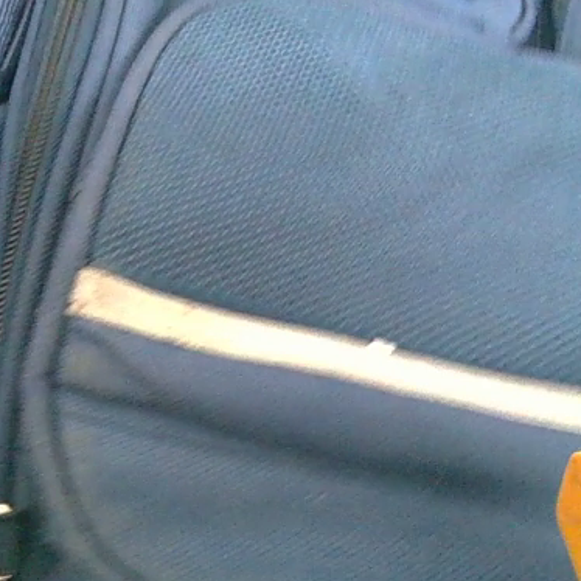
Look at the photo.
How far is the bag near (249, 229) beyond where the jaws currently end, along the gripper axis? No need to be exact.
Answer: approximately 4 centimeters
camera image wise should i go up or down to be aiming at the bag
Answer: up
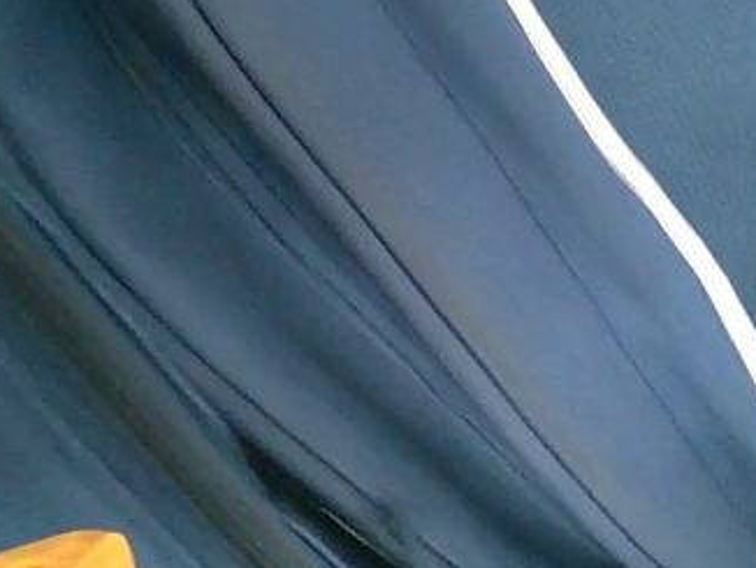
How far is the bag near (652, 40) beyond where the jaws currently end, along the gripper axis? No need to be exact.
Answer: approximately 12 centimeters
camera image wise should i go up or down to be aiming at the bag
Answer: up
